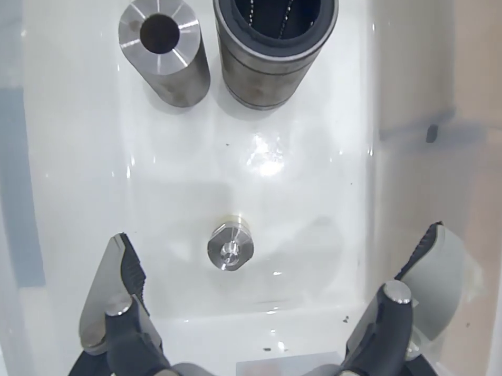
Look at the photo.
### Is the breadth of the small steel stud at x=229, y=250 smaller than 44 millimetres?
Yes.

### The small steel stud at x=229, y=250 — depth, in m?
0.133 metres.

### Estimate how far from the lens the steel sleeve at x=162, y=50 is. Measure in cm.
12.1 centimetres.

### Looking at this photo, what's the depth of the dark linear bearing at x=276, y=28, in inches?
5.1 inches.

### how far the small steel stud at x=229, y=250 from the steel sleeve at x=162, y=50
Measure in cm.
10.6 centimetres.

